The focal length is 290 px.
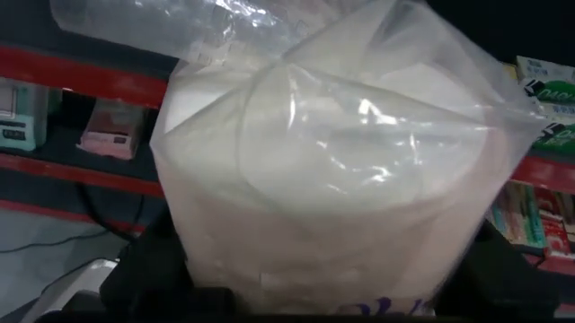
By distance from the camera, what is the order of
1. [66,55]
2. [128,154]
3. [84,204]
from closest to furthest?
[66,55] → [128,154] → [84,204]

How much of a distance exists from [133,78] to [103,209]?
34.29 inches

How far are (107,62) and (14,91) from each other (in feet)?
1.70

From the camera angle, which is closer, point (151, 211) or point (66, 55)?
point (66, 55)

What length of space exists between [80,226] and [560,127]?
1.33 m

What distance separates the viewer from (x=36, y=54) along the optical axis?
0.33 meters

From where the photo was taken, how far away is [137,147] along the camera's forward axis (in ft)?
2.38

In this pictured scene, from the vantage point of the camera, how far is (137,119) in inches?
28.47

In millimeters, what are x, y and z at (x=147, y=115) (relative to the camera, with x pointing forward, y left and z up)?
(757, 359, 114)

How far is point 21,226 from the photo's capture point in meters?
1.07

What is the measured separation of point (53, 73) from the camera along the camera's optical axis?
33.8cm

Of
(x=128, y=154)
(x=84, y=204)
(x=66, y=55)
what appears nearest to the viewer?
(x=66, y=55)

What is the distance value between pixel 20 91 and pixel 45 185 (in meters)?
0.53

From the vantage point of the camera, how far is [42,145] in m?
0.69

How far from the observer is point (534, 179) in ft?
1.21

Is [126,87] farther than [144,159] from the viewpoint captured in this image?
No

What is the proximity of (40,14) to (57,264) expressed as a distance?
3.397 feet

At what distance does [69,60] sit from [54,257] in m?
1.05

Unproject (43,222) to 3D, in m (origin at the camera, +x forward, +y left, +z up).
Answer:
(1.086, 0.906, -0.238)

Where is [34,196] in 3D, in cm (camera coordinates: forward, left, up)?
(102.8, 88.9, -13.0)

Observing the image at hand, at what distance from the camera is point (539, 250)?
72.0cm

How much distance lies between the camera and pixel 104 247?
1.04 metres

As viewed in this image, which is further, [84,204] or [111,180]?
[84,204]
